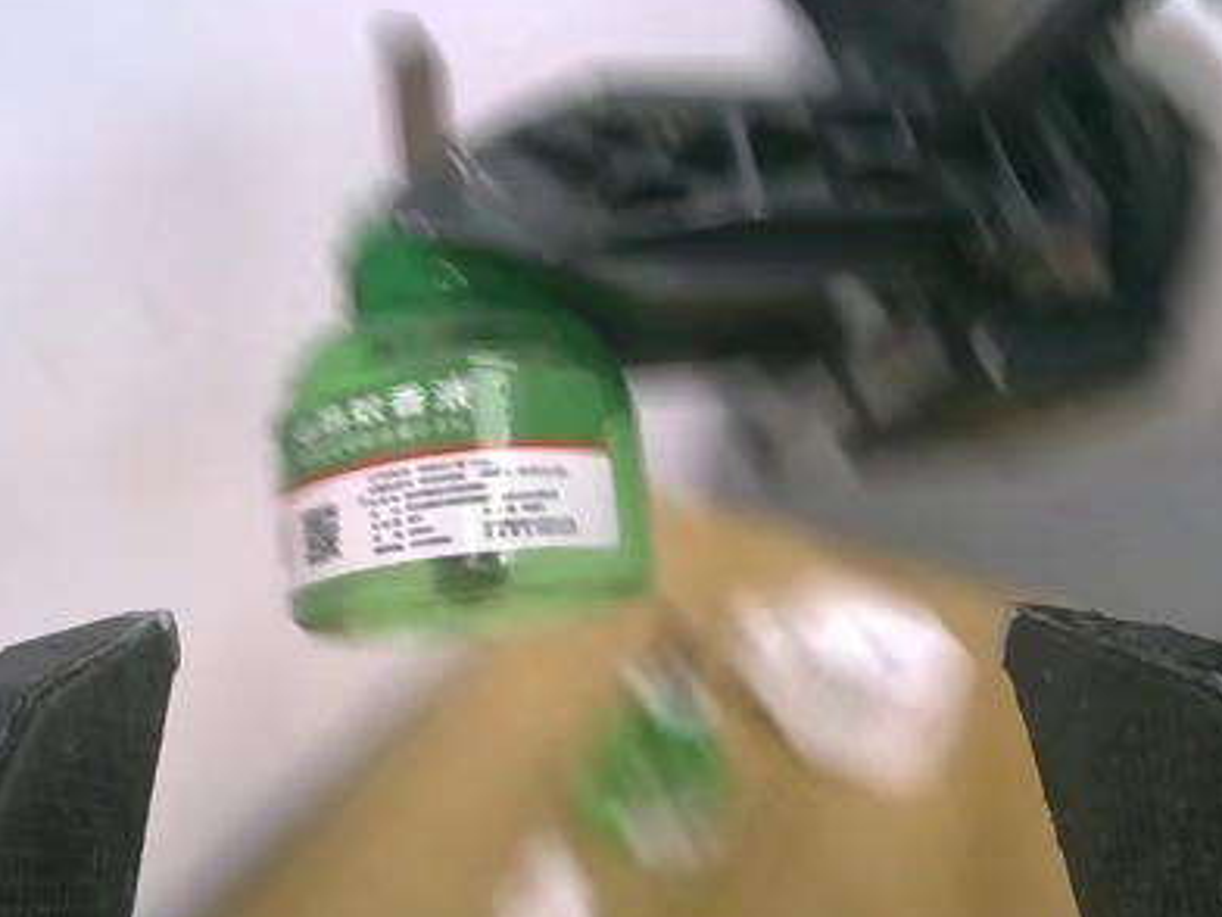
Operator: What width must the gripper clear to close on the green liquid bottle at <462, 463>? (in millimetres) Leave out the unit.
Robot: 41
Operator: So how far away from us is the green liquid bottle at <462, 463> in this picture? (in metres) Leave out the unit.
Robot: 0.128
